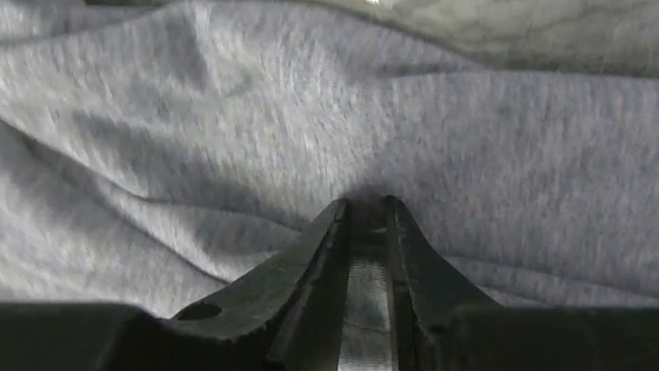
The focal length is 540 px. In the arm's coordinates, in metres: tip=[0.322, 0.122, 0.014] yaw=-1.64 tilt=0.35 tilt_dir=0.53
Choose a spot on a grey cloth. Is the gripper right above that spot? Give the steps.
Grey cloth: at (128, 155)
Spot straight below the gripper: (366, 213)
Gap right in the image ≈ -0.061 m
Gap up in the image ≈ 0.019 m
Image right, in the arm's axes = (cos(yaw), sin(yaw)) = (cos(-1.64), sin(-1.64)) = (-0.069, -0.998)
Image up, in the arm's axes = (-sin(yaw), cos(yaw)) = (0.998, -0.069)
Move = gap right × image right + gap up × image up = -0.061 × (-0.069, -0.998) + 0.019 × (0.998, -0.069) = (0.023, 0.060) m
Target = tip + move = (0.322, 0.122) + (0.023, 0.060) = (0.345, 0.182) m
Length of the move = √(0.023² + 0.060²) = 0.064 m
Lined up (within 0.02 m)? 0.064 ≥ 0.02, so no
